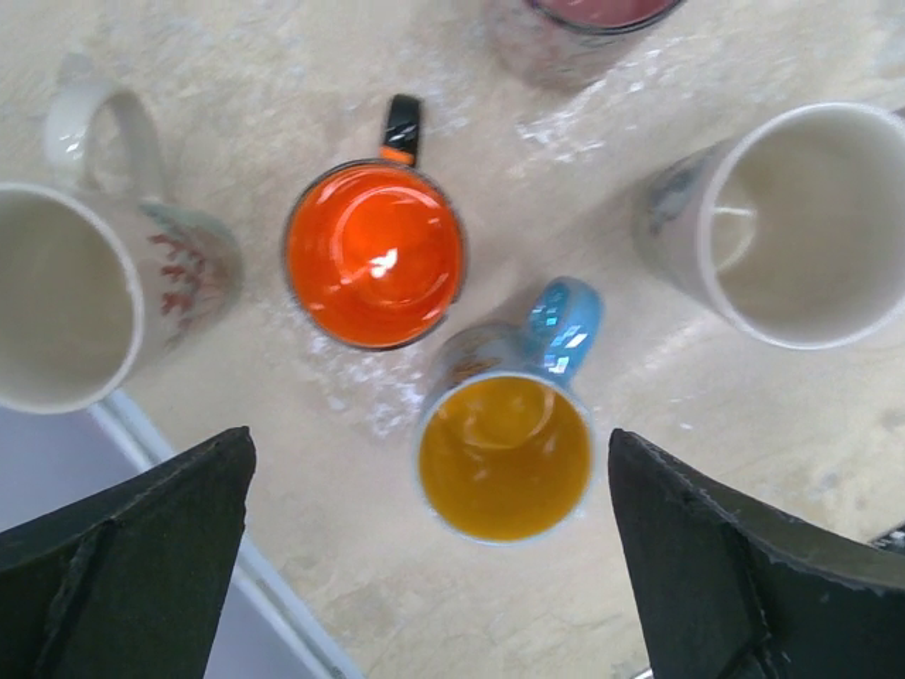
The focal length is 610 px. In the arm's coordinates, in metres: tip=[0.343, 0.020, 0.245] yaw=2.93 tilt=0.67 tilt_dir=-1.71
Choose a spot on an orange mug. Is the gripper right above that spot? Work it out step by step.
Orange mug: at (372, 241)
Spot straight below the gripper: (468, 317)
Error right in the picture ≈ -0.056 m
Error up in the picture ≈ 0.047 m
Picture right, in the arm's axes = (cos(yaw), sin(yaw)) = (cos(2.93), sin(2.93)) = (-0.978, 0.210)
Picture up, in the arm's axes = (-sin(yaw), cos(yaw)) = (-0.210, -0.978)
Move = error right * picture right + error up * picture up = -0.056 * (-0.978, 0.210) + 0.047 * (-0.210, -0.978) = (0.045, -0.058) m
Target = tip + move = (0.343, 0.020) + (0.045, -0.058) = (0.388, -0.038) m
Distance to move = sqrt(0.045^2 + (-0.058)^2) = 0.073 m
Lined up (within 0.02 m)? 0.073 >= 0.02, so no
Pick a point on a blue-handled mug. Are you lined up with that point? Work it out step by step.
Blue-handled mug: at (505, 456)
Spot straight below the gripper: (468, 317)
Error right in the picture ≈ 0.025 m
Error up in the picture ≈ -0.084 m
Picture right, in the arm's axes = (cos(yaw), sin(yaw)) = (cos(2.93), sin(2.93)) = (-0.978, 0.210)
Picture up, in the arm's axes = (-sin(yaw), cos(yaw)) = (-0.210, -0.978)
Move = error right * picture right + error up * picture up = 0.025 * (-0.978, 0.210) + (-0.084) * (-0.210, -0.978) = (-0.007, 0.087) m
Target = tip + move = (0.343, 0.020) + (-0.007, 0.087) = (0.336, 0.107) m
Distance to move = sqrt((-0.007)^2 + 0.087^2) = 0.087 m
Lined up (within 0.02 m)? 0.087 >= 0.02, so no
